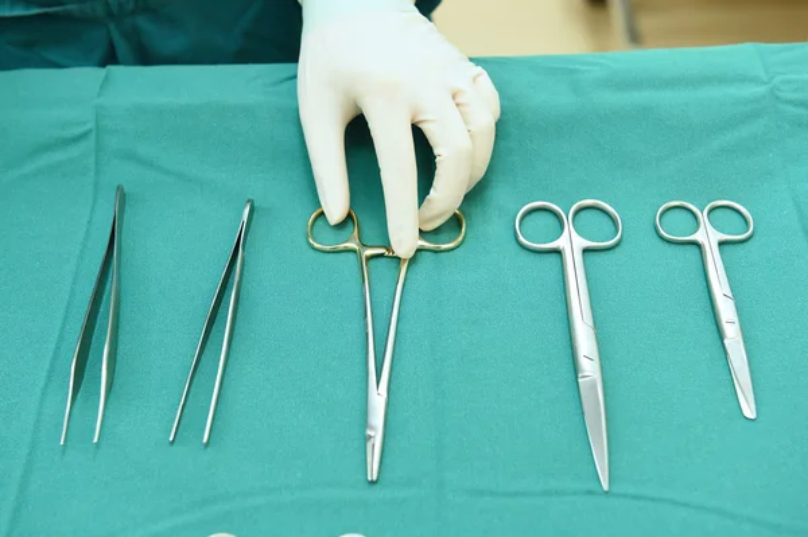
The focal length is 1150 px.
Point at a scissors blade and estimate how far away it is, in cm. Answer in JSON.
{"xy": [595, 423], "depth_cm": 57.4}
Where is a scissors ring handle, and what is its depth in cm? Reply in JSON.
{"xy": [602, 210], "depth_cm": 65.7}
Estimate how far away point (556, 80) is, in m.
0.699
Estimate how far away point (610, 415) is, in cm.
58.4
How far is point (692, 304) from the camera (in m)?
0.617
